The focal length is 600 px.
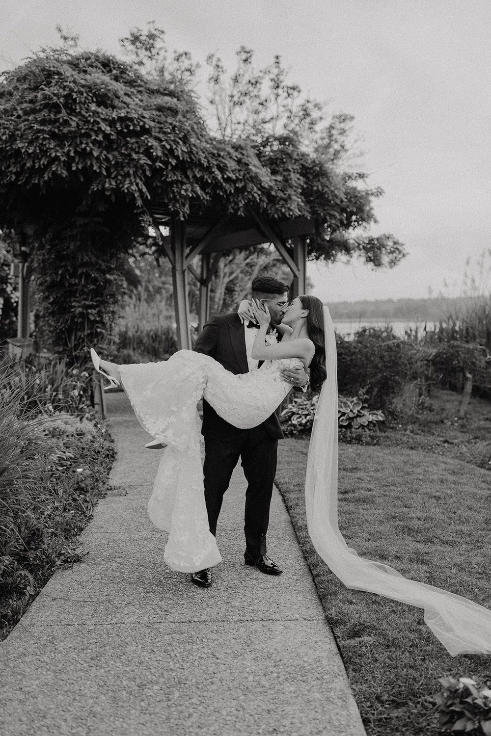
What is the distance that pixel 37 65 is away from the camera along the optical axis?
299 inches

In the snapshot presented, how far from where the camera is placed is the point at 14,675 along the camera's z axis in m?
2.61

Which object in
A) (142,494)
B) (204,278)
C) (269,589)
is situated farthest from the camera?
(204,278)

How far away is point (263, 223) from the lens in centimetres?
1080

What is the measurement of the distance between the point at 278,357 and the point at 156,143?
515 cm

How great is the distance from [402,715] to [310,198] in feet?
29.0

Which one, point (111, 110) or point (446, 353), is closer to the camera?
point (111, 110)

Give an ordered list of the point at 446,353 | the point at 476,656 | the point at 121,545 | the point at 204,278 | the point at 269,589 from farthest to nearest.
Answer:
the point at 204,278, the point at 446,353, the point at 121,545, the point at 269,589, the point at 476,656

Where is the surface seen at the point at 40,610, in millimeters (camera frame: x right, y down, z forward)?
(-1114, 1319, 3273)

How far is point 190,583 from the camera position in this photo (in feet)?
12.1

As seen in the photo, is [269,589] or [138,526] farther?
[138,526]

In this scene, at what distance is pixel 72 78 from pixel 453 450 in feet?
22.8

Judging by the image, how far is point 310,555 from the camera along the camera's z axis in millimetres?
4109

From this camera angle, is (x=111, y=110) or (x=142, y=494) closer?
(x=142, y=494)

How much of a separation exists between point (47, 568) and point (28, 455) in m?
0.74

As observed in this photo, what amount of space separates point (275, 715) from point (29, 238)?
11046 mm

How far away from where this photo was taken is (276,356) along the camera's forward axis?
11.9 feet

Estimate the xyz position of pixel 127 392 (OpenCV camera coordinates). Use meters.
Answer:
(-0.74, 0.15, 3.76)

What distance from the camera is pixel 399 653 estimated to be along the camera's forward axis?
2.79 meters

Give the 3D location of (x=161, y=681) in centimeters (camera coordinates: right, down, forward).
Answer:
(-36, 135, 258)

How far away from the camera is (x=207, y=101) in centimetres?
1430

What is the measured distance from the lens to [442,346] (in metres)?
10.6

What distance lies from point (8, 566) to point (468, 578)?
282 cm
